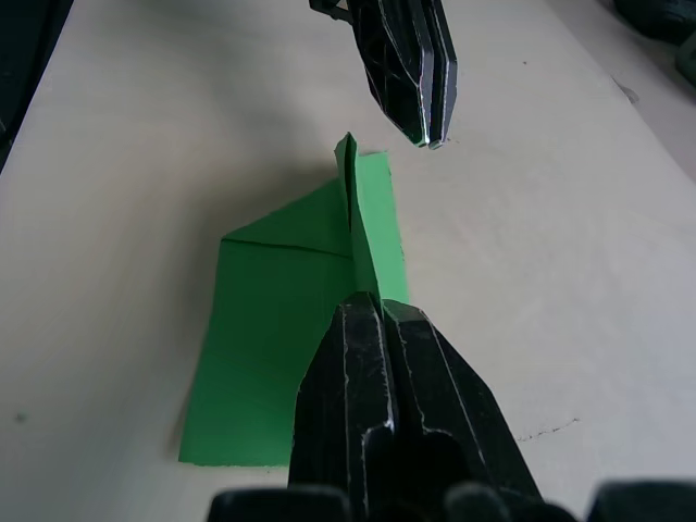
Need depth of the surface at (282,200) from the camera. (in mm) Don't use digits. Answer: one hundred sixty-six millimetres
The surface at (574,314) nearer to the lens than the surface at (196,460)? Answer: no
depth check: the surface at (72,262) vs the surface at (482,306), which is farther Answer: the surface at (482,306)
